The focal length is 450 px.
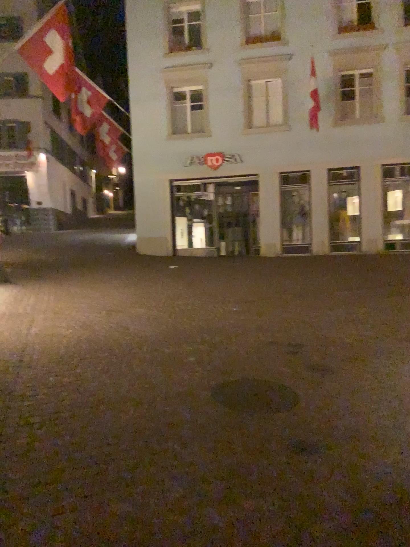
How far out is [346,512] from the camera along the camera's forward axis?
2.26 meters

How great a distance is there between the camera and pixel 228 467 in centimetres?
267

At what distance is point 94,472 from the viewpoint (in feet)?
8.63

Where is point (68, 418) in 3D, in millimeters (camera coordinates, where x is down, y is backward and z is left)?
(1095, -3293, 983)

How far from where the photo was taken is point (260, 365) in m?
4.39

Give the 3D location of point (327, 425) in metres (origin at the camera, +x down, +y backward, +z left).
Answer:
(1.11, -3.20, -0.86)

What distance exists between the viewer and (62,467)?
8.77 feet

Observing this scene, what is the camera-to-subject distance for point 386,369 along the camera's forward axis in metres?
4.22

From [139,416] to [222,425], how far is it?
62 cm

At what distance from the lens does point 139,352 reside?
4801 millimetres

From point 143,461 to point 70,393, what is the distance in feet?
4.10

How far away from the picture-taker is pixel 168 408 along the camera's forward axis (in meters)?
3.48

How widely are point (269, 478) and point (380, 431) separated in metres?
1.02

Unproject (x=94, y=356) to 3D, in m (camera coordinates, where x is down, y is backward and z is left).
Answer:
(0.91, -4.65, 1.13)

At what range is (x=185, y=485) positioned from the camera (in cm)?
251
